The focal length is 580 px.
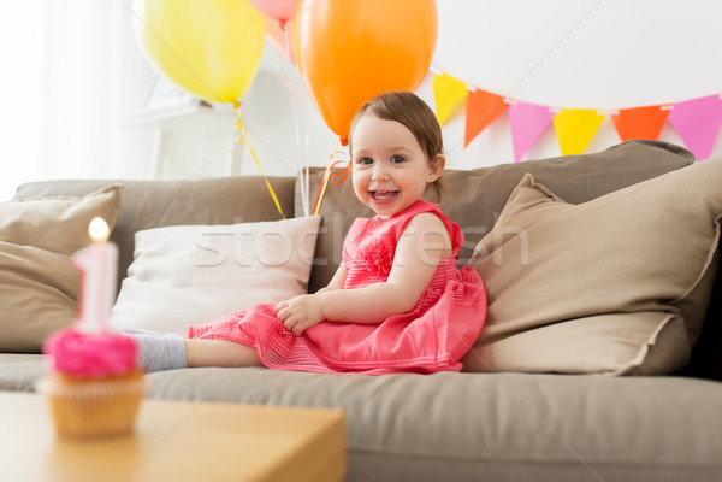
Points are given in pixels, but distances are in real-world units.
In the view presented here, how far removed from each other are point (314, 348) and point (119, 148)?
6.68 feet

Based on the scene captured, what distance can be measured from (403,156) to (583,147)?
894 mm

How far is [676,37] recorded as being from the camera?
68.8 inches

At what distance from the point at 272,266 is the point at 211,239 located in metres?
0.19

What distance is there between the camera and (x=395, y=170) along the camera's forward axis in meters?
1.28

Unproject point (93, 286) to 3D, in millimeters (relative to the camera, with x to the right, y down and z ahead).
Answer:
(-158, 27, 343)

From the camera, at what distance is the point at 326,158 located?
2490 mm

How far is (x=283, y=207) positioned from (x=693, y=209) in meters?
1.08

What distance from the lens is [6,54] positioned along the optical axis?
2.42m

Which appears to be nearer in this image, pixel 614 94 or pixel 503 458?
pixel 503 458

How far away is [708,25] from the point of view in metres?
1.70

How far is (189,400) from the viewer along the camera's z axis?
82 cm

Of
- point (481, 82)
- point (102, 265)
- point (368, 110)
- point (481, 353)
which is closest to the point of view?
point (102, 265)

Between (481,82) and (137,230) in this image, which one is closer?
(137,230)

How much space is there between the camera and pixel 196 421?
441 mm

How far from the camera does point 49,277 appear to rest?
1.46 m

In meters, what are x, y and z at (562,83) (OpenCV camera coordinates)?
(0.67, -0.52, 1.93)

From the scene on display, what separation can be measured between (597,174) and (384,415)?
92cm

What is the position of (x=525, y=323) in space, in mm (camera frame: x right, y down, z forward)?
(295, 148, 1044)

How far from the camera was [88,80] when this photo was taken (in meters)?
2.67

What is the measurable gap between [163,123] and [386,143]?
1.76 m

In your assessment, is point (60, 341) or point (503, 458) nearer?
point (60, 341)

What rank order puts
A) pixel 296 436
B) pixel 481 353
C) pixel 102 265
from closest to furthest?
1. pixel 102 265
2. pixel 296 436
3. pixel 481 353
